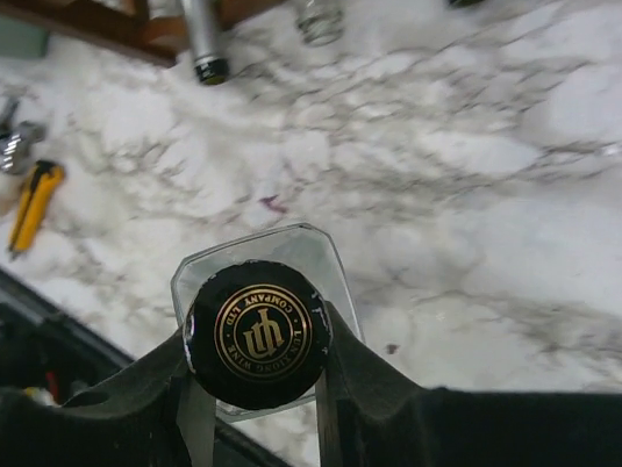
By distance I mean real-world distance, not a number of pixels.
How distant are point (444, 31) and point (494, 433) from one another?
12.56 inches

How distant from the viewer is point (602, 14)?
0.876 ft

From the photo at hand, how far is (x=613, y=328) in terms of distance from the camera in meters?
0.275

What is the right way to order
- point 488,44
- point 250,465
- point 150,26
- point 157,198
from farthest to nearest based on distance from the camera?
point 157,198 → point 250,465 → point 150,26 → point 488,44

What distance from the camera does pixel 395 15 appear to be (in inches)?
12.56

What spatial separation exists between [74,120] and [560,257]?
47.3cm

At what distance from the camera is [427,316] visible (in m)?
0.325

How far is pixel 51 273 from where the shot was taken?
0.524m

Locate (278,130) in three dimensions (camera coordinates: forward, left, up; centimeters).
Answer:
(36.9, 2.6, 8.2)

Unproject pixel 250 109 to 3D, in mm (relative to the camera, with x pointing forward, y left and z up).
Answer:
(379, 50, 102)

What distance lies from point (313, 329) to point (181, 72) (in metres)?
0.368

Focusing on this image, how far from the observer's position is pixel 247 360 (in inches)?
3.88

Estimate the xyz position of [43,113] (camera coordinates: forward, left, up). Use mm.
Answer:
(504, 303, 137)

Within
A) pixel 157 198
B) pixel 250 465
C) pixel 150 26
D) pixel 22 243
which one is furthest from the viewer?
pixel 22 243

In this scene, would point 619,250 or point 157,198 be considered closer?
point 619,250

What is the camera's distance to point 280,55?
1.188ft

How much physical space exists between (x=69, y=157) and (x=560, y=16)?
1.533ft

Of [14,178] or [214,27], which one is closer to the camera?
[214,27]

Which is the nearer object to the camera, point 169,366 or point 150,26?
point 169,366

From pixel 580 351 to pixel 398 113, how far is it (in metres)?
0.193

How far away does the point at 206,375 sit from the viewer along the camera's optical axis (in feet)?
0.277

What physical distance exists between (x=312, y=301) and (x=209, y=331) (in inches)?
0.95

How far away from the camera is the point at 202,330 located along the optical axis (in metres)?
0.099
